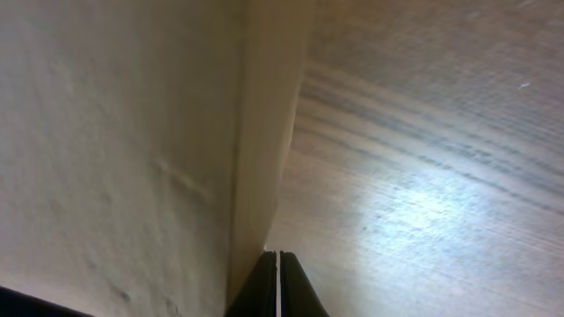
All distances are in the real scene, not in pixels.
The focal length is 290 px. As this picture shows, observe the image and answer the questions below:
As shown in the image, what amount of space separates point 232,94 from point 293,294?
0.11 meters

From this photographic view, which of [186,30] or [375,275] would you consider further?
[375,275]

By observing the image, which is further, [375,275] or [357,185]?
[375,275]

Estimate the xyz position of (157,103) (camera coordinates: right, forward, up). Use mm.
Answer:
(-71, 165, 32)

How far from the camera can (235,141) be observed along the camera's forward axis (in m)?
0.17

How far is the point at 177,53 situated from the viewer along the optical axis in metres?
0.15

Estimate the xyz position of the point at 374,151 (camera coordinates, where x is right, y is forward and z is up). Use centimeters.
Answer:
(4.9, 15.6, 0.4)

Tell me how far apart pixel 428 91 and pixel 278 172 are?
0.09 metres

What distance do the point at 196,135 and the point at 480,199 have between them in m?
0.16

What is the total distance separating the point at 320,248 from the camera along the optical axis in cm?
20.1

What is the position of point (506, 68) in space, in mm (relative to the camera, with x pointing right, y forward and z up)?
(96, 125, 38)

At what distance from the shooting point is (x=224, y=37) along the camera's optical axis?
0.14 meters

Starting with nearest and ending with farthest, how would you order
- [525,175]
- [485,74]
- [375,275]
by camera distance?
[485,74] < [525,175] < [375,275]

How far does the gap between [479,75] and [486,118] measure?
0.072ft

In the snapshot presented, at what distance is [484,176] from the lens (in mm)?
152

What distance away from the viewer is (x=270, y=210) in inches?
7.58

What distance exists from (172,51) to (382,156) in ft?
0.40

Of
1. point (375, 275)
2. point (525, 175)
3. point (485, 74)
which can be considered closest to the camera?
point (485, 74)

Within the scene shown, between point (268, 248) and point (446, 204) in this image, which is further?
point (268, 248)

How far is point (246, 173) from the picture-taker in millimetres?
182

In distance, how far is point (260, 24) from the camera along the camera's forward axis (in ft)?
0.44

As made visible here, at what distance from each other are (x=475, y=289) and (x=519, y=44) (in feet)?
0.52

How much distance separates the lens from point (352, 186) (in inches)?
6.71
